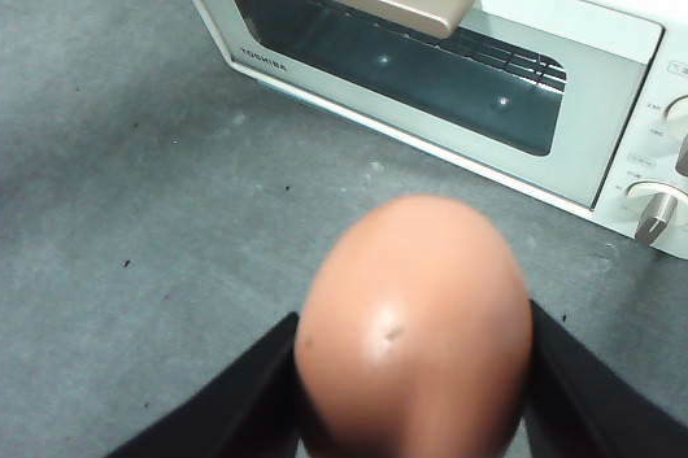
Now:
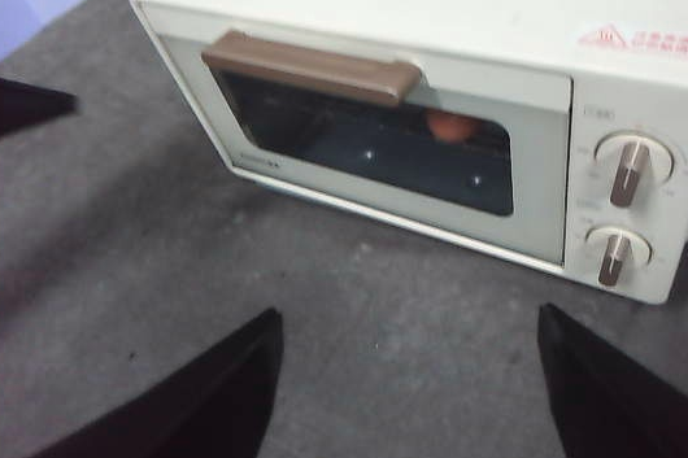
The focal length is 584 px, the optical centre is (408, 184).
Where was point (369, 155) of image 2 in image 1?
[384, 61]
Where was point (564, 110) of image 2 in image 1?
[642, 60]
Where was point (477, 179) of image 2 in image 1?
[503, 101]
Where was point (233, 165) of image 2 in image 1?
[232, 59]
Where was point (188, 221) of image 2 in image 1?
[182, 117]
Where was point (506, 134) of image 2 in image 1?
[563, 73]
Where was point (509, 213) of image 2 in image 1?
[545, 153]
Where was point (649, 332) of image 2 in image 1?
[669, 283]
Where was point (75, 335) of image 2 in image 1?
[64, 235]
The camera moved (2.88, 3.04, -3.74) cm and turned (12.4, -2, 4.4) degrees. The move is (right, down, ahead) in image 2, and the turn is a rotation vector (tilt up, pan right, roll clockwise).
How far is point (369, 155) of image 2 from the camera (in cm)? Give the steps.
Same point in image 1: (384, 61)
Lens distortion: small
Corrected for the turn = (384, 61) rotated by (-12.4, 2, -4.4) degrees = (400, 190)
Shift in y = 190 - 155 = 35 px
Pixels from centre = 190 - 184 = 6 px
Depth = (focal length * move down - pixels from centre * move ahead) / shift = (584 * 3.04 - 6 * (-3.74)) / 35 = (1775.36 - (-22.44)) / 35 = 1797.8 / 35 = 51.4 cm
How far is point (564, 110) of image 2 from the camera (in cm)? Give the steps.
Same point in image 1: (642, 60)
Lens distortion: small
Corrected for the turn = (642, 60) rotated by (-12.4, 2, -4.4) degrees = (654, 169)
Shift in x = 654 - 564 = 90 px
Pixels from centre = 654 - 408 = 246 px
Depth = (focal length * move right - pixels from centre * move ahead) / shift = (584 * 2.88 - 246 * (-3.74)) / 90 = (1681.92 - (-920.04)) / 90 = 2601.96 / 90 = 28.9 cm
